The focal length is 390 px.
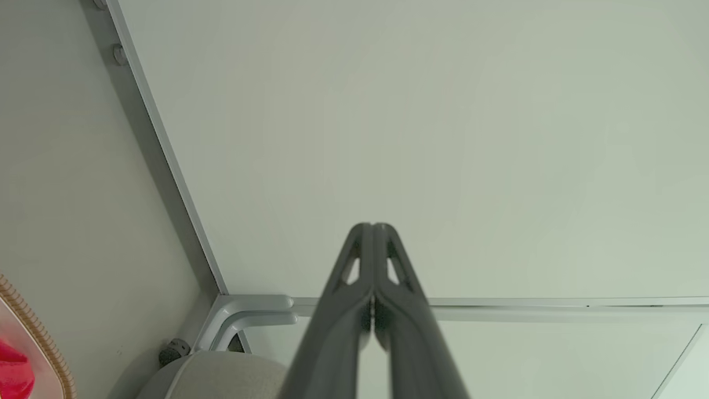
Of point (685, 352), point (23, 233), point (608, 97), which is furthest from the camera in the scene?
point (685, 352)

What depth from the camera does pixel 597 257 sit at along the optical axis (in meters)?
0.752

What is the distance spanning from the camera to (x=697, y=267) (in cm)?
73.9

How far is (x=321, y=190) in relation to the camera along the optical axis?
736 mm

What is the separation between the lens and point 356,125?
2.146 feet

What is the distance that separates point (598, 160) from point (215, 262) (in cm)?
79.1

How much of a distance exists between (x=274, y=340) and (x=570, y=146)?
845 mm

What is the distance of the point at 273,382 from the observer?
638mm

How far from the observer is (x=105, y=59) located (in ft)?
2.155

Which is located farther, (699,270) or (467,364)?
(467,364)

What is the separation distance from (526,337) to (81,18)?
107.9cm

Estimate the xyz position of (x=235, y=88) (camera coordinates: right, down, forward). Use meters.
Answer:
(-0.193, -0.181, 0.638)

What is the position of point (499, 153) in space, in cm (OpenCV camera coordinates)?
(24.8, -7.9, 65.1)

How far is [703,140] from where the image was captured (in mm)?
592

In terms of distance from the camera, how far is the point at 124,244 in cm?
69.4

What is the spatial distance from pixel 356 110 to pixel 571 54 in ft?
1.077

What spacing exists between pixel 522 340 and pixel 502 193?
0.424 meters

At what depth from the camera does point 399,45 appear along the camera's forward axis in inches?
22.65

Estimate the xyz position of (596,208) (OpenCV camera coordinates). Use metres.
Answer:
(0.444, 0.016, 0.688)

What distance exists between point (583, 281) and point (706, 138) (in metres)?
0.351

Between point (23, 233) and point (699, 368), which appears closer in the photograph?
point (23, 233)

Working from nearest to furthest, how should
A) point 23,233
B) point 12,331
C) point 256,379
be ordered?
point 12,331 < point 23,233 < point 256,379

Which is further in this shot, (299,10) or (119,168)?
(119,168)
